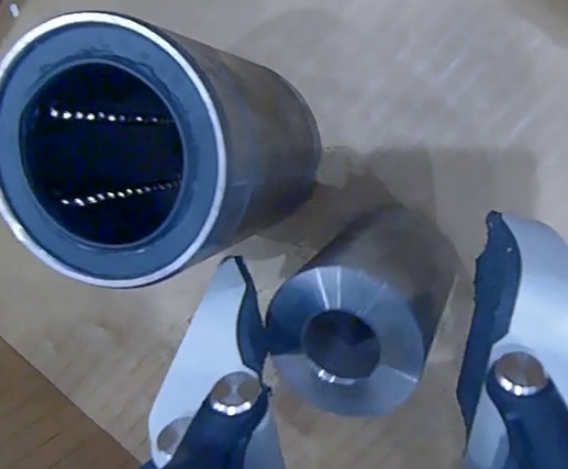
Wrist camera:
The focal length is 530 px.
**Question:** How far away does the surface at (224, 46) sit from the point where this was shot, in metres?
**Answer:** I'd say 0.165 m.

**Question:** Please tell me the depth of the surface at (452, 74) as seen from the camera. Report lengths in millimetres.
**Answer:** I'd say 144 mm.

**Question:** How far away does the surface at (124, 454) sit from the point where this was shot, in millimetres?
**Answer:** Somewhere near 199 mm.

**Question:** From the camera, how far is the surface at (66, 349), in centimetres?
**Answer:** It's roughly 20.2 cm from the lens.

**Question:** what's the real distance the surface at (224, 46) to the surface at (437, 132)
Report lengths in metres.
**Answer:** Around 0.069 m.

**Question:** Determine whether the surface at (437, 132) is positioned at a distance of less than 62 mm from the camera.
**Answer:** No

